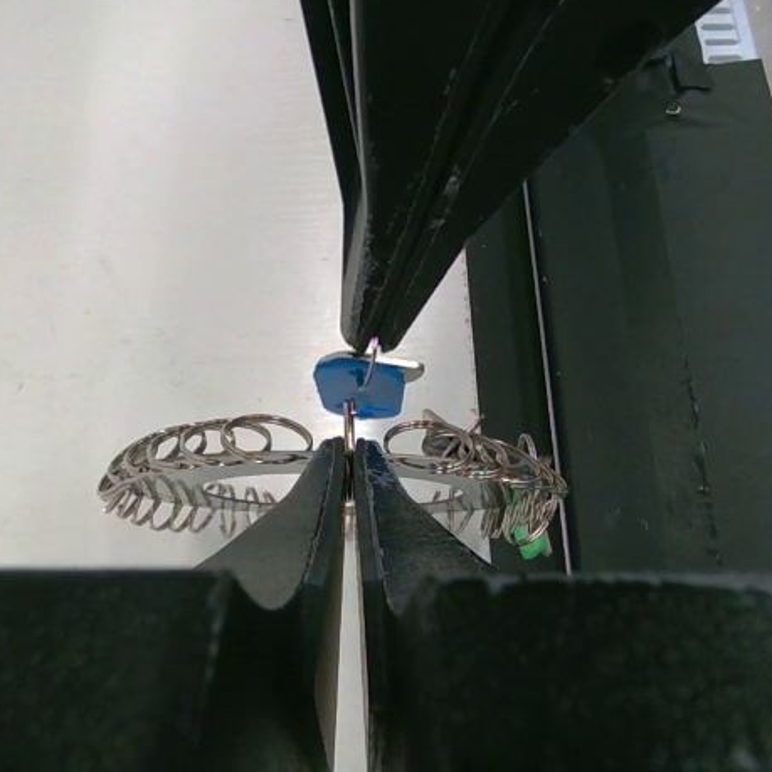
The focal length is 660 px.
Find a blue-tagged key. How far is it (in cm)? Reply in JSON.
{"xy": [340, 375], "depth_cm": 16.0}
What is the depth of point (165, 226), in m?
0.34
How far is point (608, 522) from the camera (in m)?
0.29
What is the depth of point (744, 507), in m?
0.29
